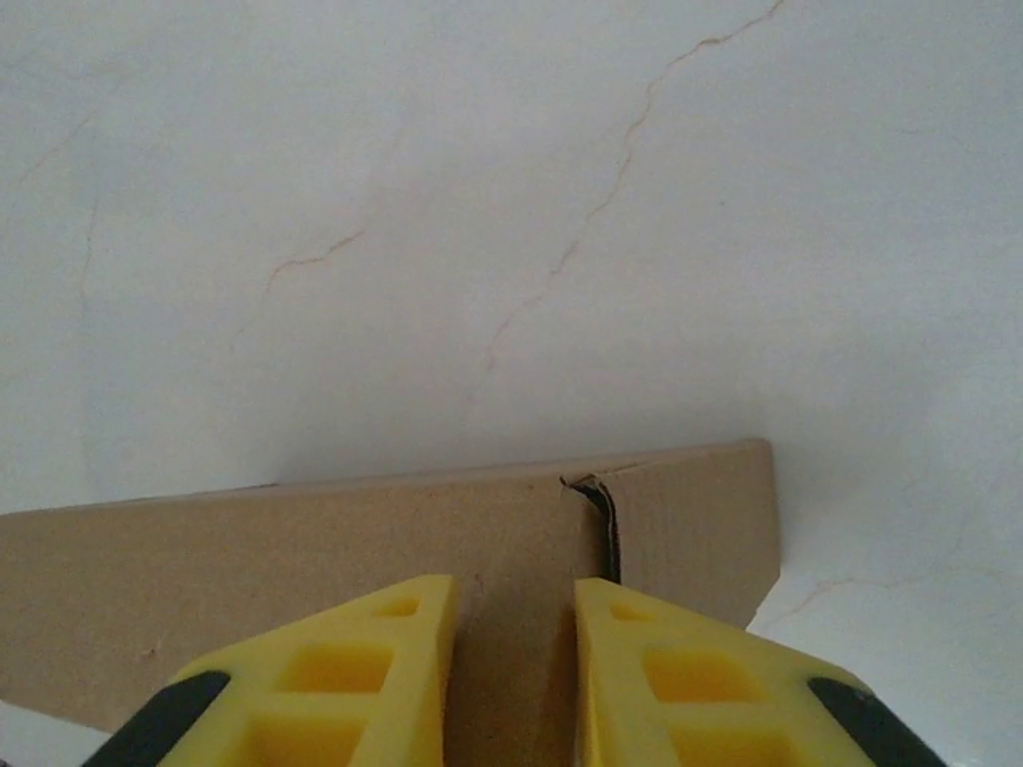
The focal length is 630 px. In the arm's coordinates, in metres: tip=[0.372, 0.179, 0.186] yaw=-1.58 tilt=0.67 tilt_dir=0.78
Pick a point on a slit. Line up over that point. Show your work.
Slit: at (606, 529)
Where the gripper would land: (517, 608)
Offset right in the picture: about 0.011 m
Offset up in the picture: about 0.012 m
Picture right, in the arm's axes = (cos(yaw), sin(yaw)) = (cos(-1.58), sin(-1.58)) = (-0.009, -1.000)
Picture up, in the arm's axes = (-sin(yaw), cos(yaw)) = (1.000, -0.009)
Move = offset right * picture right + offset up * picture up = 0.011 * (-0.009, -1.000) + 0.012 * (1.000, -0.009) = (0.012, -0.011) m
Goal = tip + move = (0.372, 0.179) + (0.012, -0.011) = (0.384, 0.168) m
Length of the move = sqrt(0.012^2 + (-0.011)^2) = 0.016 m
Lined up to begin with (within 0.02 m)? 0.016 < 0.02, so yes
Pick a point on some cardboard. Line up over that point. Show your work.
Cardboard: at (286, 552)
Where the gripper would land: (517, 608)
Offset right in the picture: about -0.054 m
Offset up in the picture: about 0.000 m
Picture right, in the arm's axes = (cos(yaw), sin(yaw)) = (cos(-1.58), sin(-1.58)) = (-0.009, -1.000)
Picture up, in the arm's axes = (-sin(yaw), cos(yaw)) = (1.000, -0.009)
Move = offset right * picture right + offset up * picture up = -0.054 * (-0.009, -1.000) + 0.000 * (1.000, -0.009) = (0.000, 0.054) m
Goal = tip + move = (0.372, 0.179) + (0.000, 0.054) = (0.372, 0.233) m
Length of the move = sqrt(0.000^2 + 0.054^2) = 0.054 m
Lined up to begin with (within 0.02 m)? 0.054 >= 0.02, so no
